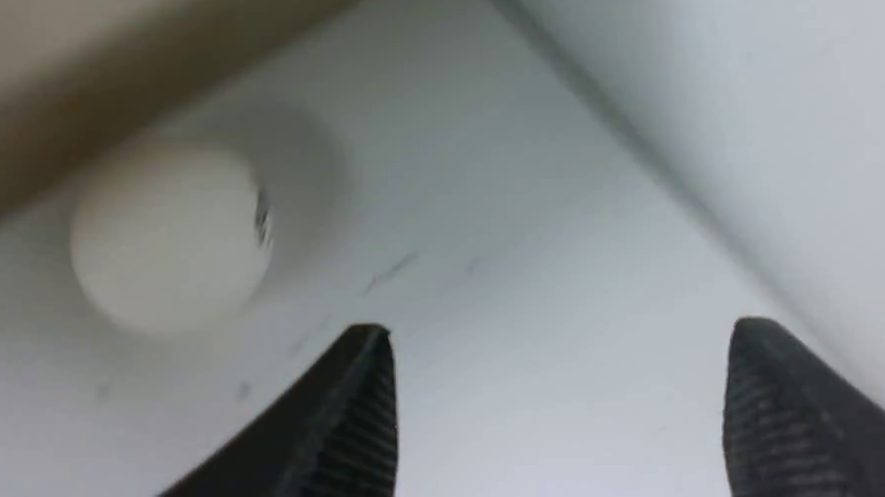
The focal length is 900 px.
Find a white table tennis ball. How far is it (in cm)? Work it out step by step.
Pixel: (172, 220)
Edge pixels: (171, 142), (171, 333)
Size in pixels = 333 - 142 = 191 px
Real size ~ 4.4 cm
Depth = focal length * real size / size in pixels = 900 * 4.4 / 191 = 20.7 cm
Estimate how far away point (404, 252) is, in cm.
24.3
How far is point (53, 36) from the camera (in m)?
0.145
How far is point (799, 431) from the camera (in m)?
0.090
